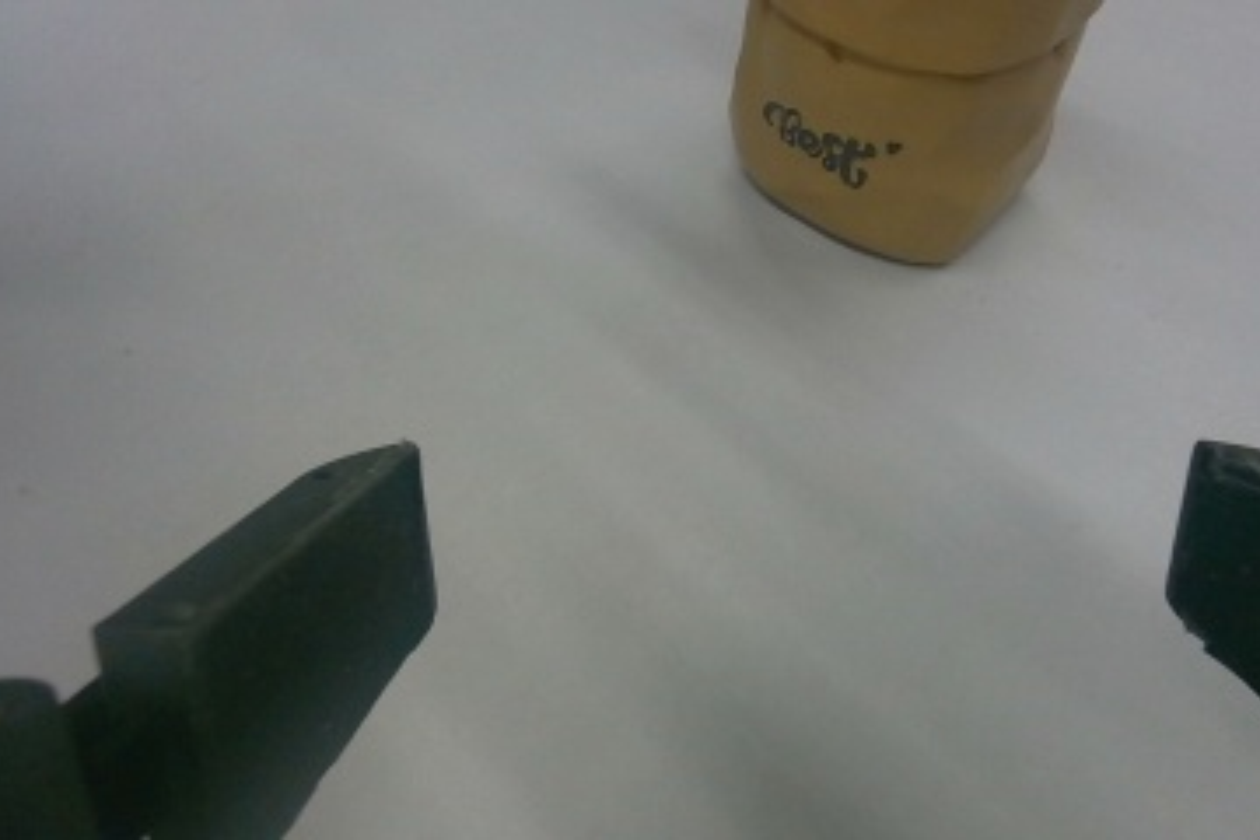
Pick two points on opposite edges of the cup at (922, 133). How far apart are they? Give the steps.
Real size ≈ 7.9 cm
Edge pixels: (733, 133), (1048, 133)
Size in the image = 1048 − 733 = 315 px
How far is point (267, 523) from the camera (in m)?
0.07
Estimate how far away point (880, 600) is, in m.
0.15
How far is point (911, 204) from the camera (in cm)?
18.2
